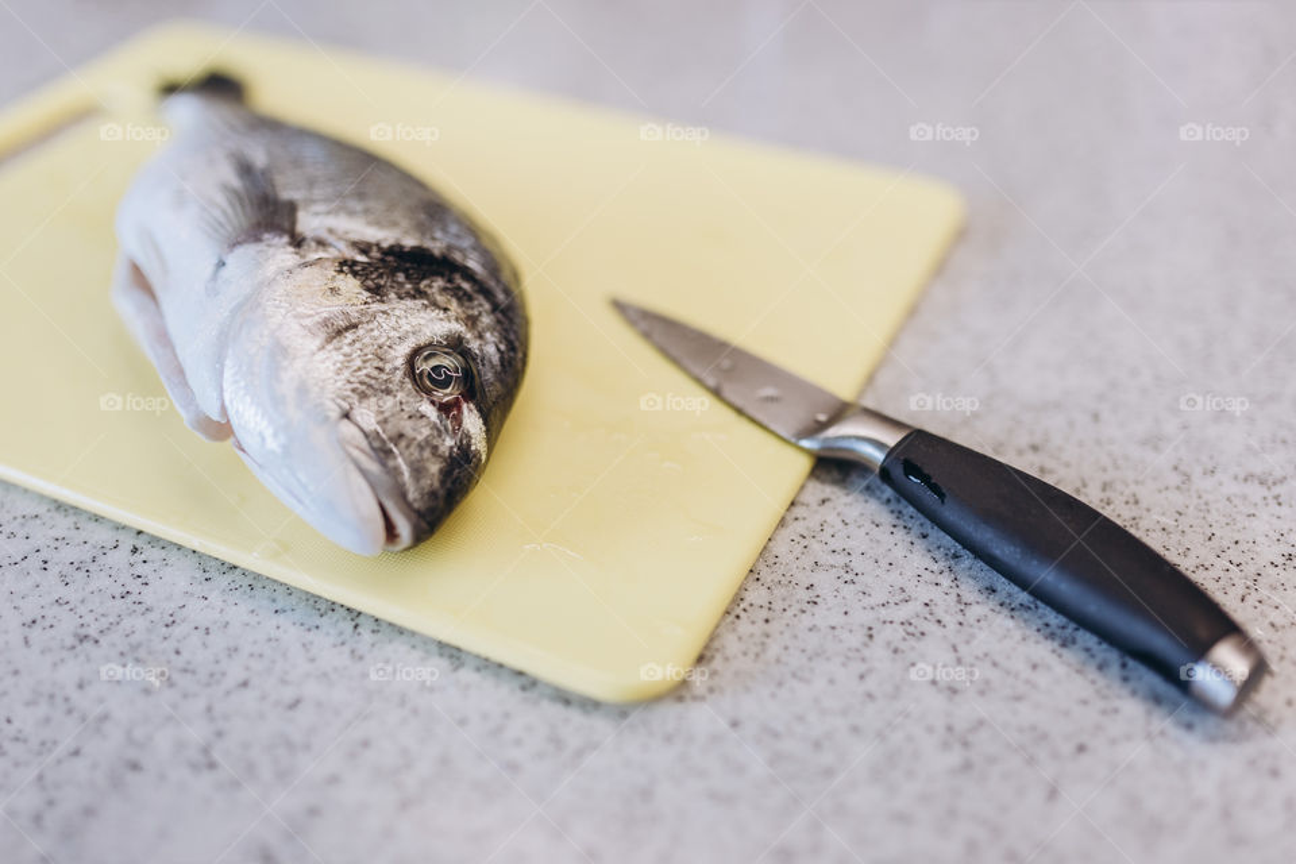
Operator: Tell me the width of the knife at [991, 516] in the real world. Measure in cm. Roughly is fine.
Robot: Approx. 2 cm.
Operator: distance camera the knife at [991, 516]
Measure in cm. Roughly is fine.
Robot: Approx. 36 cm.
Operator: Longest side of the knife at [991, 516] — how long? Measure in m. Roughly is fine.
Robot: Approx. 0.18 m.
